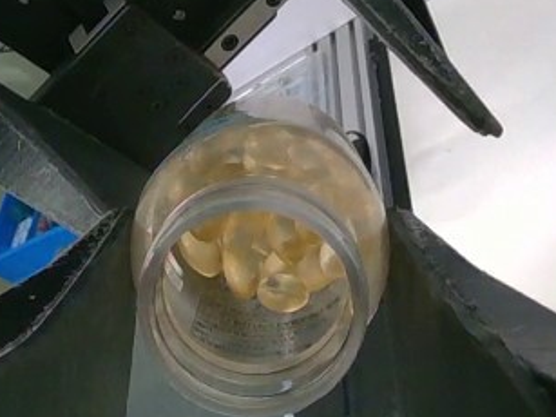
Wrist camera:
<question>So how much further back is point (201, 243) than point (86, 338), then? Reply in plain English.</question>
<answer>The camera's distance to point (201, 243) is greater than its distance to point (86, 338) by 3.7 centimeters.</answer>
<question>Guess how far point (321, 240) is from the lens. Reply in plain English.</question>
<answer>Along the camera's viewing axis, point (321, 240) is 13.0 centimeters out.</answer>
<question>Give the 3D distance separating point (464, 66) and point (201, 243). Reply in plain English.</question>
<answer>Going straight from point (464, 66) to point (201, 243) covers 66.9 centimeters.</answer>
